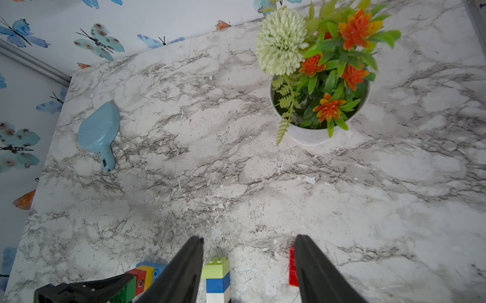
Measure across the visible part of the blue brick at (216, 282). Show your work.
True span ≈ 4.1 cm
Opposite edges: (206, 282), (230, 282)
Span in pixels = 230 − 206 = 24 px
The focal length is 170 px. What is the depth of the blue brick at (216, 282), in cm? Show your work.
Depth = focal length × true span / span in pixels = 170 × 4.1 / 24 = 29.0 cm
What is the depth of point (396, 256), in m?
0.253
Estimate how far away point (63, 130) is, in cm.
56.7
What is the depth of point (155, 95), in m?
0.482
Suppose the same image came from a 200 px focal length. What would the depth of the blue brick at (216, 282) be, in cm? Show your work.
Depth = focal length × true span / span in pixels = 200 × 4.1 / 24 = 34.2 cm
